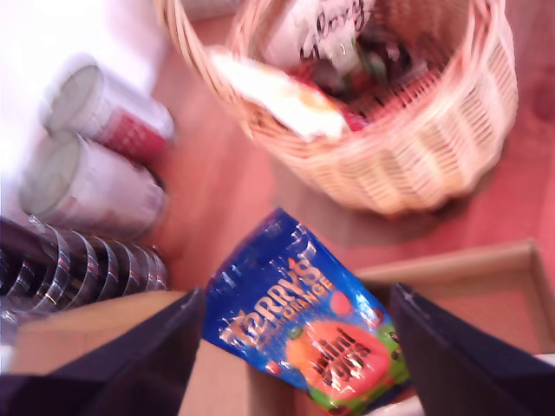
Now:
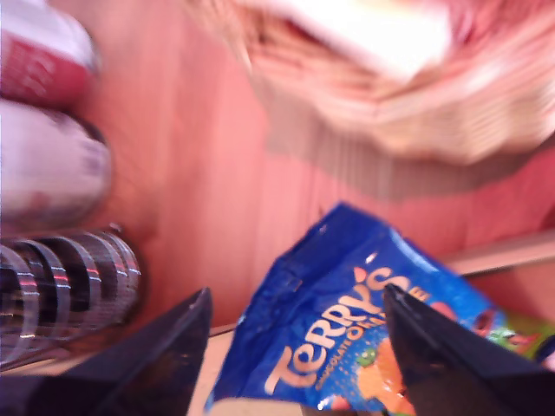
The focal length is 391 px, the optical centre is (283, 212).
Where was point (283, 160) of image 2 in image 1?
hidden
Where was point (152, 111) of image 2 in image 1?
[200, 174]
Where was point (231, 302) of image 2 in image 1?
hidden
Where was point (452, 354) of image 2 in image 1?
on the gripper
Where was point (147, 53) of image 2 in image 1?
[207, 139]
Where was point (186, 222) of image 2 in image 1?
[203, 248]
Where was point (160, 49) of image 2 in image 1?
[215, 138]
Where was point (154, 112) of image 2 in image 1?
[202, 174]
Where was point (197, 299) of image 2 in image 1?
on the gripper
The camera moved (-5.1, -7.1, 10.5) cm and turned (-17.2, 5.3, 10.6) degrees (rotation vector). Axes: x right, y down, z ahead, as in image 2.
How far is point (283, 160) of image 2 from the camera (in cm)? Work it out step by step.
Match in image 1: hidden, so can't triangulate
Depth ~ 24.4 cm
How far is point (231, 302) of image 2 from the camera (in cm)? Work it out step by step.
Match in image 1: hidden, so can't triangulate
Depth ~ 27.3 cm
